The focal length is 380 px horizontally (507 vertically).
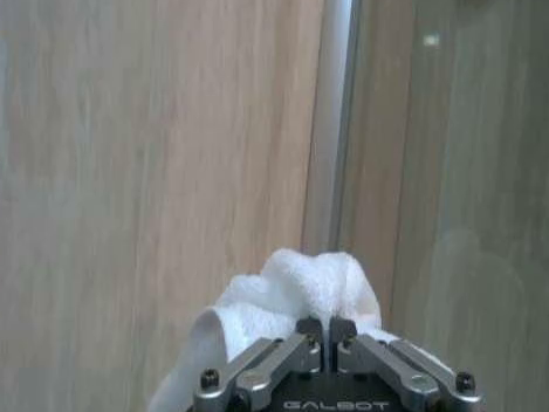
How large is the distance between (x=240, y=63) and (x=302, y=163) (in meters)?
0.138

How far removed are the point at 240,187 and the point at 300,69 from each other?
0.143m

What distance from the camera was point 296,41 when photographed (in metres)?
0.448

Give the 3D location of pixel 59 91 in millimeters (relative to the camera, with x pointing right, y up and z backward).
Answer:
(-137, 55, -254)

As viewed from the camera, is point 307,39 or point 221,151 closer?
point 221,151

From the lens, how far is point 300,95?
0.462 m

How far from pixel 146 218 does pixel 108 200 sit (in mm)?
34

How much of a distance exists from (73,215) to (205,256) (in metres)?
0.124

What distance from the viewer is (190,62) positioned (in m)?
0.331

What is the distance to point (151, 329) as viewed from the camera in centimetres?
32.7

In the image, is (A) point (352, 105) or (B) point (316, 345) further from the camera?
(A) point (352, 105)

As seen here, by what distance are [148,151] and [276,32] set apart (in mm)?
187

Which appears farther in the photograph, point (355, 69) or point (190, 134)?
point (355, 69)

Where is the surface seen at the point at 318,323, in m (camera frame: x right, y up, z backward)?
(0.023, -0.045, -0.192)

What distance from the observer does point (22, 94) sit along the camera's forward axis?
0.784 ft

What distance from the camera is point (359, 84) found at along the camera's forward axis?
19.47 inches

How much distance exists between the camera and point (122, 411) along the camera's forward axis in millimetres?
312

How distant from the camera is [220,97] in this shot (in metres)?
0.361

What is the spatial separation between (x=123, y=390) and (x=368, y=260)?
0.292 m

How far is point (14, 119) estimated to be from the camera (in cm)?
23.7

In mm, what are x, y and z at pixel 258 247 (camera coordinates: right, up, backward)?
(-16, -34, -424)

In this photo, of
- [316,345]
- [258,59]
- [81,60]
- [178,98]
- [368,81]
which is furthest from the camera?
[368,81]

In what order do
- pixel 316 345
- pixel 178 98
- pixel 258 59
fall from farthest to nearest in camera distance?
pixel 258 59 > pixel 178 98 > pixel 316 345
